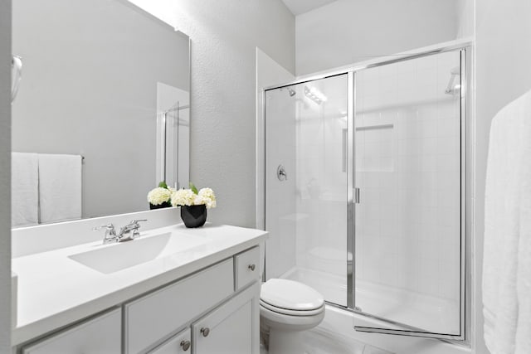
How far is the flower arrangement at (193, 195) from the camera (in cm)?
131.7
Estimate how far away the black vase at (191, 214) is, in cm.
133.0
